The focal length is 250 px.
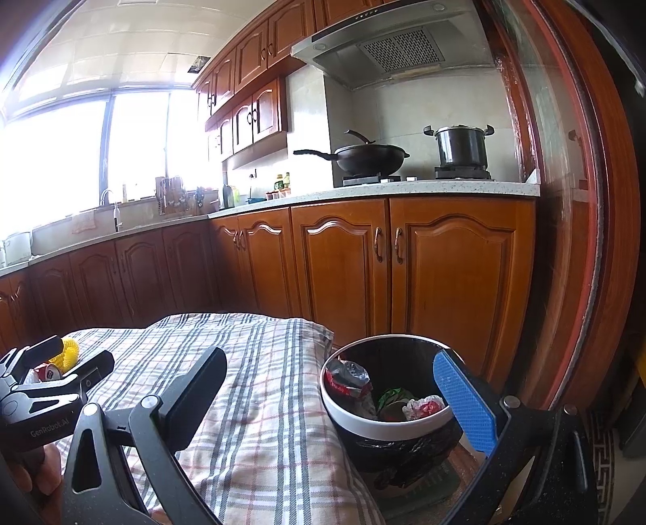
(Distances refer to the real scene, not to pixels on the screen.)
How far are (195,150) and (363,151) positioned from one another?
1992 mm

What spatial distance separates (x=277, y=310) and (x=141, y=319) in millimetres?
984

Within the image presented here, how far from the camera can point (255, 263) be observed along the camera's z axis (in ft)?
4.358

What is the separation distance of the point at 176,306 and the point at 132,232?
606 mm

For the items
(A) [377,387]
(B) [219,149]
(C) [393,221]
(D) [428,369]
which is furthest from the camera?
(B) [219,149]

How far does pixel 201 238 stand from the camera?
1.599 metres

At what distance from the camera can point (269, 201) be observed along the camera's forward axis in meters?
1.107

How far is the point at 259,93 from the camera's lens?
1354mm

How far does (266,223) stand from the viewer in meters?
1.179

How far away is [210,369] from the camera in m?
0.092

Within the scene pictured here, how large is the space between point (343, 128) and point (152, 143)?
1867 mm

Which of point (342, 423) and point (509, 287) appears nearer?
point (342, 423)

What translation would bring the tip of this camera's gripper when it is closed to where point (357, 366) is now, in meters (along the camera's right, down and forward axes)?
(0.037, 0.079, 0.180)

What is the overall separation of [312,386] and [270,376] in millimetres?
75

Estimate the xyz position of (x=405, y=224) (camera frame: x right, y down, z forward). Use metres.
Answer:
(0.238, -0.163, 0.735)

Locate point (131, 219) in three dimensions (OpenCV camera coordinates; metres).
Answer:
(-1.592, -0.470, 1.492)

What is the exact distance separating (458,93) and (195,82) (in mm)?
2460

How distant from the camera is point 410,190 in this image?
670 millimetres

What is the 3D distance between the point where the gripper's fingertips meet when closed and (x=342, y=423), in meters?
0.184

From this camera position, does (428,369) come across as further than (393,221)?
No

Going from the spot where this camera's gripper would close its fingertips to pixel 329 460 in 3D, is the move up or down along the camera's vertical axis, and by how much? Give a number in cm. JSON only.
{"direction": "down", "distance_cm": 14.8}

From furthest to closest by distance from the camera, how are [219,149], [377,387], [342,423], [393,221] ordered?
[219,149], [393,221], [377,387], [342,423]

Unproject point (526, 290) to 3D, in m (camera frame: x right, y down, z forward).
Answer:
(0.549, 0.035, 0.529)

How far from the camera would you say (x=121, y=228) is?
4.657 ft

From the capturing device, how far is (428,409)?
0.290 meters

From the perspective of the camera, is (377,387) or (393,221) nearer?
(377,387)

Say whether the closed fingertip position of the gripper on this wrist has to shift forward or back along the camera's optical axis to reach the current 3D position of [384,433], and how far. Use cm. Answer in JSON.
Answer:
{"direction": "forward", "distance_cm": 9.5}
